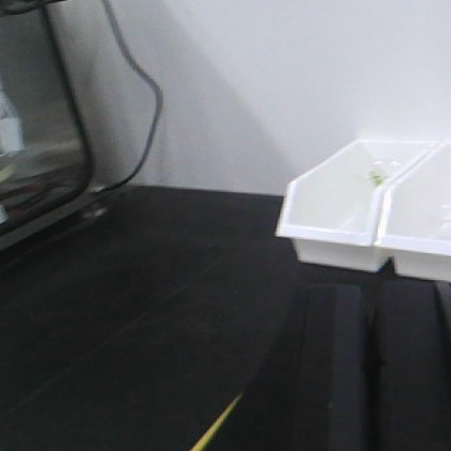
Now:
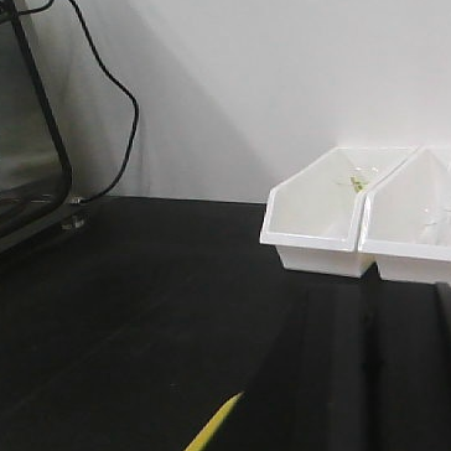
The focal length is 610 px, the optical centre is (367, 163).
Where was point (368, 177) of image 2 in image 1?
[388, 171]
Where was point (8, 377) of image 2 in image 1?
[28, 359]
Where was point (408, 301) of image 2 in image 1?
on the gripper
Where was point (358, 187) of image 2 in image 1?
[378, 181]
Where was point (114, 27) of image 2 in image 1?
[139, 17]
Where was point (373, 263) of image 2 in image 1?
[389, 258]
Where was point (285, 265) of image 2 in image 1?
[303, 258]
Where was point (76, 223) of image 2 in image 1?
[96, 212]
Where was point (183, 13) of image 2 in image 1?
[207, 3]
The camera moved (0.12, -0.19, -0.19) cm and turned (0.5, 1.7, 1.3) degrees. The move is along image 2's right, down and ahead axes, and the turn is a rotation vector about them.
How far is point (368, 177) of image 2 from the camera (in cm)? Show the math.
Same point in image 1: (388, 171)
Lens distortion: small
Corrected for the turn = (388, 171) rotated by (-0.5, -1.7, -1.3) degrees = (370, 176)
Disparity in x = 370 - 368 = 2 px, too small to triangulate
Depth by eye ≈ 96.3 cm
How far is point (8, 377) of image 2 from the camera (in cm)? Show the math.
Same point in image 1: (28, 359)
Lens distortion: small
Corrected for the turn = (28, 359) rotated by (-0.5, -1.7, -1.3) degrees = (8, 376)
Disparity in y = 376 - 377 = -1 px, too small to triangulate
Depth by eye ≈ 72.6 cm
